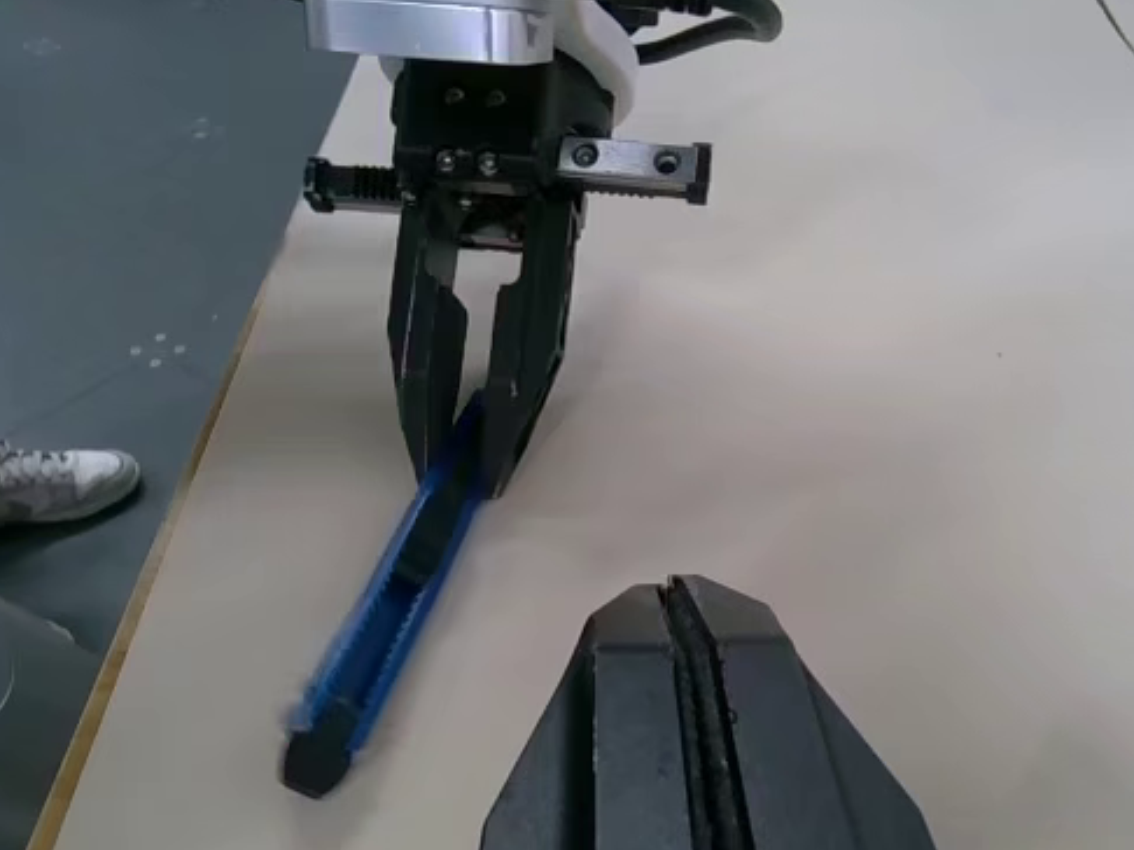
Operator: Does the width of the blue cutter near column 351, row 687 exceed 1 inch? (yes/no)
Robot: No
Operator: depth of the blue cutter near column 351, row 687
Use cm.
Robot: It's roughly 19 centimetres from the lens.
